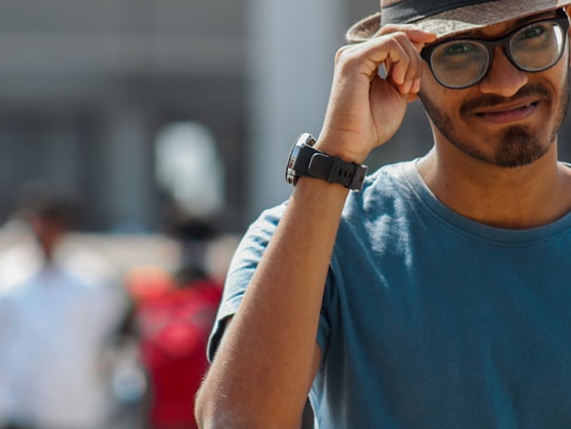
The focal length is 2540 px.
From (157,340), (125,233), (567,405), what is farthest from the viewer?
(125,233)

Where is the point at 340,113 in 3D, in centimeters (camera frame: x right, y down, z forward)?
(9, -16, 409)

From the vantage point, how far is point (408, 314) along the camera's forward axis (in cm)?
395

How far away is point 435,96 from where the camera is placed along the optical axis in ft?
13.6

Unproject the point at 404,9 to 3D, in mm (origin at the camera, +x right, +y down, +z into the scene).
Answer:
(201, -345, 4285)

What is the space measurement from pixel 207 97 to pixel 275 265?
60.7 m

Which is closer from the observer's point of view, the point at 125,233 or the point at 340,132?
the point at 340,132

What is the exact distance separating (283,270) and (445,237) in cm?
35

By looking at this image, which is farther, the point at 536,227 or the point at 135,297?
the point at 135,297

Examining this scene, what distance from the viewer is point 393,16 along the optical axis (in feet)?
14.3

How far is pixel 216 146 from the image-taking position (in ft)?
222

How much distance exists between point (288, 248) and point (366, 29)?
910 millimetres

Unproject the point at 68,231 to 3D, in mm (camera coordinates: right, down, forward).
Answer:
(-1156, 93, 13557)

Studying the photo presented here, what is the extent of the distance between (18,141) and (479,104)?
6149cm

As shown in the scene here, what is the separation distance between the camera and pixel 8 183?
64633 millimetres

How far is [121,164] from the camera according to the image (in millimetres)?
62478

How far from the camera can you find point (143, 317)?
1156 centimetres

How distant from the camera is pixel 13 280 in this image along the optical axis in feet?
42.9

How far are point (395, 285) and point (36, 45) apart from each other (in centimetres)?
5247

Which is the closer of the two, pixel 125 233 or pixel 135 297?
pixel 135 297

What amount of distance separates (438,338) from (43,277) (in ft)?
30.5

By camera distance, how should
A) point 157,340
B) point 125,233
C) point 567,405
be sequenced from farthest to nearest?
point 125,233, point 157,340, point 567,405

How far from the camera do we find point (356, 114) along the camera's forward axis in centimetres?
408
